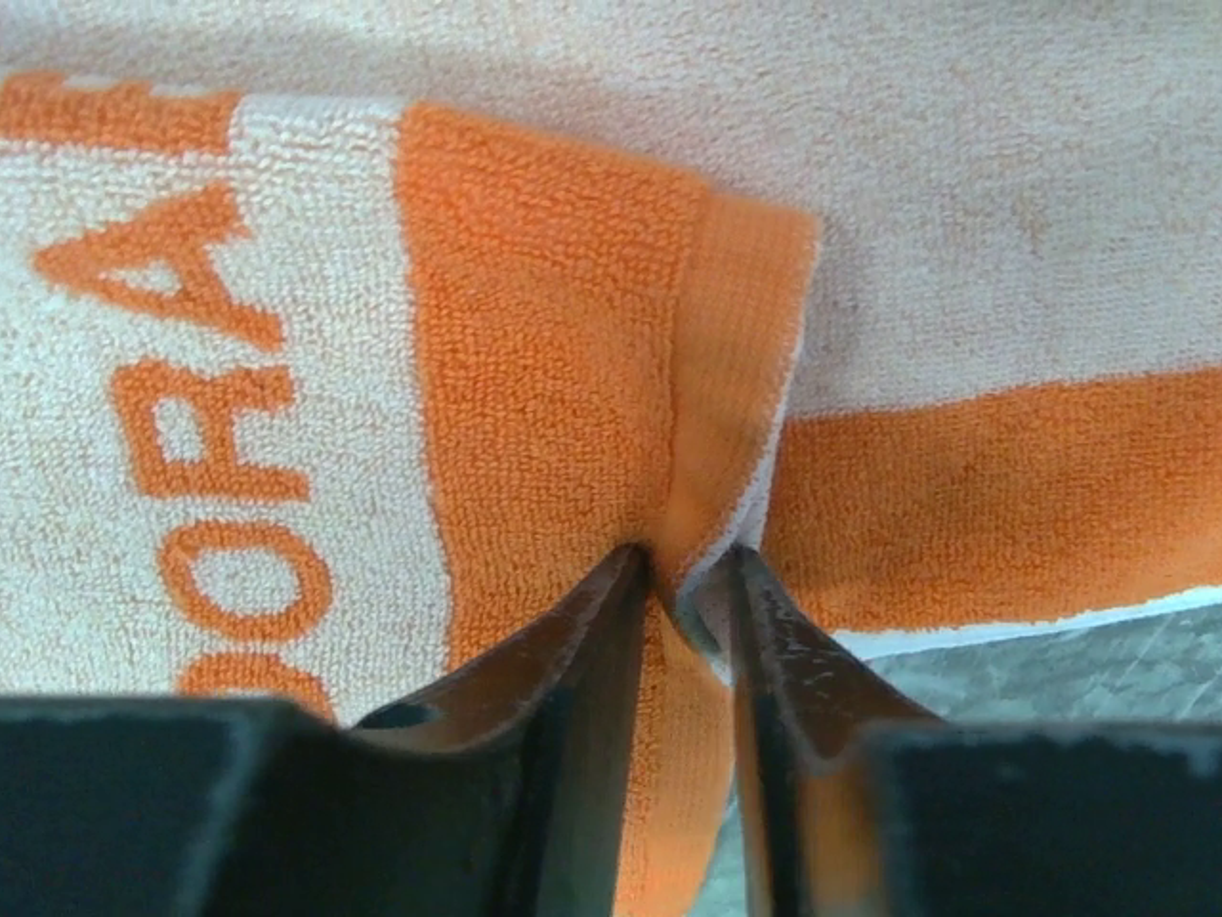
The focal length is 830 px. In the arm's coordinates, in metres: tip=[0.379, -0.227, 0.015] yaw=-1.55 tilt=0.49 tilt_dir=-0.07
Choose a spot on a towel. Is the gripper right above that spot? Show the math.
Towel: at (359, 344)
Spot straight below the gripper: (685, 560)
Offset right in the picture ~ -0.048 m
Offset up in the picture ~ 0.042 m
Picture right, in the arm's axes = (cos(yaw), sin(yaw)) = (cos(-1.55), sin(-1.55)) = (0.021, -1.000)
Picture up, in the arm's axes = (-sin(yaw), cos(yaw)) = (1.000, 0.021)
Move = offset right * picture right + offset up * picture up = -0.048 * (0.021, -1.000) + 0.042 * (1.000, 0.021) = (0.041, 0.049) m
Goal = tip + move = (0.379, -0.227) + (0.041, 0.049) = (0.420, -0.178) m
Length of the move = sqrt(0.041**2 + 0.049**2) = 0.064 m
Lined up (within 0.02 m)? 0.064 >= 0.02, so no
